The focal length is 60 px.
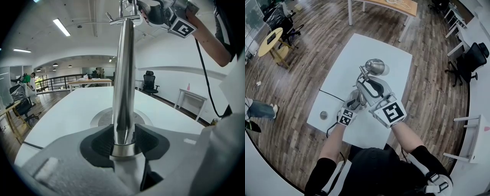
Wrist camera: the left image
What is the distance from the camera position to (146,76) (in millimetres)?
2245

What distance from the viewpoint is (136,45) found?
314.1cm

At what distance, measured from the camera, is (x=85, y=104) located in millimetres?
254

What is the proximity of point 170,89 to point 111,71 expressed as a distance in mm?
4553

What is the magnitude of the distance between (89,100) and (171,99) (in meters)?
2.859

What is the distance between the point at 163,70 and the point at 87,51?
4.231 meters

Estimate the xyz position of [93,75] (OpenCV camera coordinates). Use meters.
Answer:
(-1.939, -1.357, 3.413)

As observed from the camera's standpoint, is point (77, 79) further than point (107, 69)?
No

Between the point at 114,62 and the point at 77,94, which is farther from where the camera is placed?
the point at 114,62

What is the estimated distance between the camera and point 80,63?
400.3 cm

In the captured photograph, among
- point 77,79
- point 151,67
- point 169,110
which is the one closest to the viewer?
point 169,110

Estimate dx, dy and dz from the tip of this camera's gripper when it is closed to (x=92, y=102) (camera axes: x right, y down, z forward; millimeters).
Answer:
(-164, -20, 164)

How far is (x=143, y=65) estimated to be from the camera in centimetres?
323.1

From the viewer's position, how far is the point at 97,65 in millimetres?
4472

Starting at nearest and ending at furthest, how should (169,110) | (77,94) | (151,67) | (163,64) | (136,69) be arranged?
(169,110)
(77,94)
(163,64)
(151,67)
(136,69)

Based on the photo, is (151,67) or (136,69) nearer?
(151,67)

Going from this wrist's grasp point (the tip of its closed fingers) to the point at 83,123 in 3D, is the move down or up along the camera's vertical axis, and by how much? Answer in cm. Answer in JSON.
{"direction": "down", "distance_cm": 3.1}

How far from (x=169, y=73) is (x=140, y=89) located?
2258 millimetres

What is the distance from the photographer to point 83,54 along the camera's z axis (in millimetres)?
2589

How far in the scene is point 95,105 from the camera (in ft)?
0.832

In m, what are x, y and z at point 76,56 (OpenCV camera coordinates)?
(-2.814, -2.462, 2.519)

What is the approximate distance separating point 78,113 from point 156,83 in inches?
126.38

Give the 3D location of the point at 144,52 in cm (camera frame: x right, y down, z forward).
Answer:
(131.6, -266.8, 290.0)

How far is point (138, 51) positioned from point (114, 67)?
236.7 cm

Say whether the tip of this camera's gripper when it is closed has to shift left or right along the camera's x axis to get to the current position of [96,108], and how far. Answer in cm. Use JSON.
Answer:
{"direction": "left", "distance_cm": 12.3}

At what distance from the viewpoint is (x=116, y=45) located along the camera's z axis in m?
2.981

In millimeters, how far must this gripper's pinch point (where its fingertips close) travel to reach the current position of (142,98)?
264
